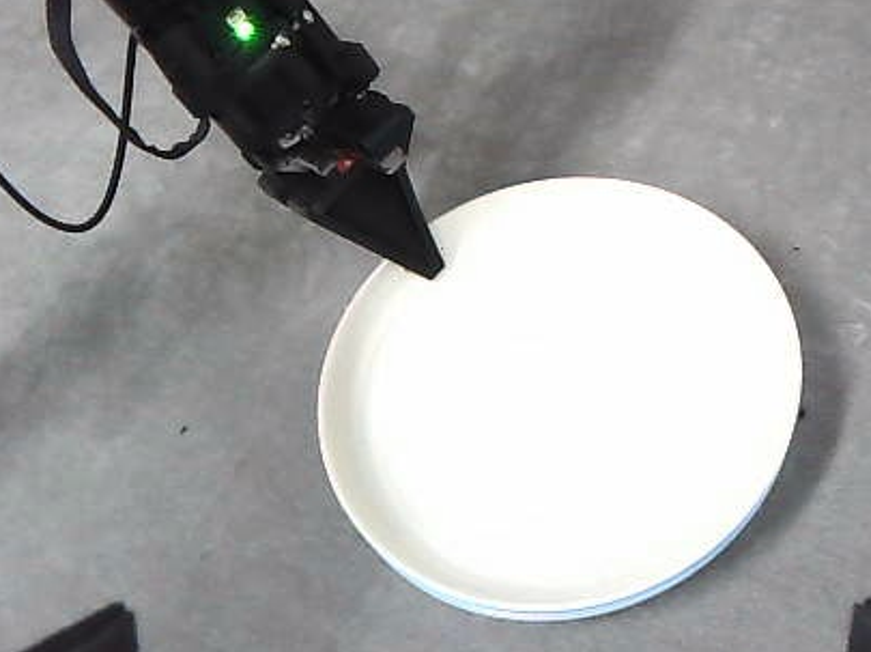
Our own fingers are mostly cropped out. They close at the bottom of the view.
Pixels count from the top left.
Prompt: Left or right: which way must the jaws travel to line up with the white plate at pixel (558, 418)?
Response: right

Prompt: Going 10 centimetres along the direction the fingers point: short of the white plate still? Reply YES or NO.
Response: YES

